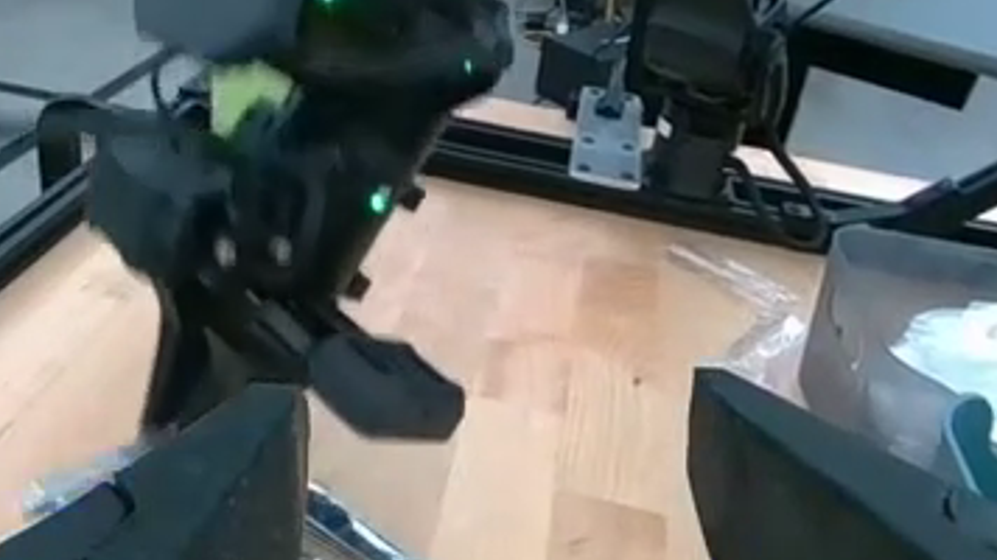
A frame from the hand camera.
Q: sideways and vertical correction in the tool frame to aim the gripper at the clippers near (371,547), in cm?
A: 3 left / 18 down
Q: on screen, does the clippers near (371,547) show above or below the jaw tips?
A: below
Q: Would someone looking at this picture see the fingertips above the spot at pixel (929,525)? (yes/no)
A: yes
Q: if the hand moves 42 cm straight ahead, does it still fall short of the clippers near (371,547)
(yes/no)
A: no
